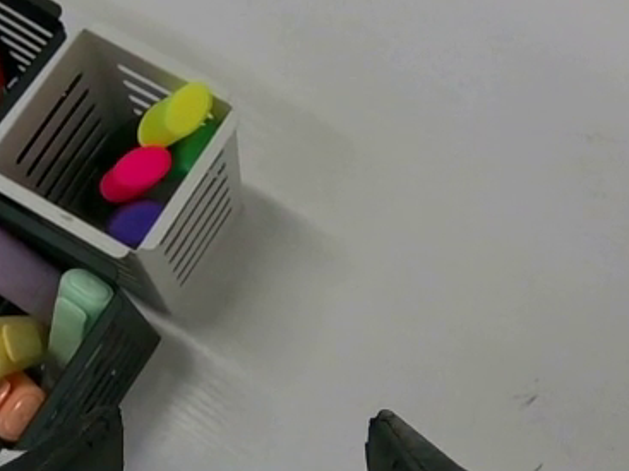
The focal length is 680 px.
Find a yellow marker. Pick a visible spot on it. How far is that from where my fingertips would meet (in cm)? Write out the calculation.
Where the fingertips would meet: pixel (242, 424), depth ~ 14.9 cm
Yellow marker: pixel (0, 346), depth ~ 24.9 cm
Forward = object depth - fingertip depth = 24.9 - 14.9 = 10.0 cm
Right of the fingertips ~ -9.3 cm
Down from the fingertips ~ -1.6 cm
Total distance = sqrt(forward**2 + right**2 + down**2) = sqrt(10.0**2 + (-9.3)**2 + (-1.6)**2) = 13.7 cm
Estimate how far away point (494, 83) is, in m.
0.394
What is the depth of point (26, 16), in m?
0.294
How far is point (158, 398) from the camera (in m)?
0.358
